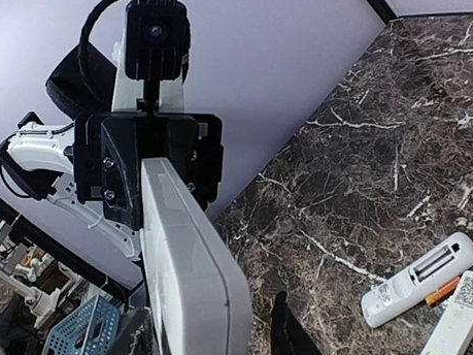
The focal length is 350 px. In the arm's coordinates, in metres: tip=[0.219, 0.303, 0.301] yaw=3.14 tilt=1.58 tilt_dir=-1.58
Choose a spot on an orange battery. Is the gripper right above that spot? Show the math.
Orange battery: pixel (444, 291)
Spot straight below the gripper: below the picture
Gap right in the picture ~ 0.051 m
Gap up in the picture ~ 0.130 m
Picture right, in the arm's axes = (cos(yaw), sin(yaw)) = (cos(3.14), sin(3.14)) = (-1.000, 0.002)
Picture up, in the arm's axes = (-sin(yaw), cos(yaw)) = (-0.002, -1.000)
Move = gap right * picture right + gap up * picture up = 0.051 * (-1.000, 0.002) + 0.130 * (-0.002, -1.000) = (-0.051, -0.130) m
New position = tip + move = (0.219, 0.303) + (-0.051, -0.130) = (0.168, 0.173) m
Distance to move = sqrt((-0.051)**2 + (-0.130)**2) = 0.140 m
Lined up (within 0.02 m)? 0.140 >= 0.02, so no
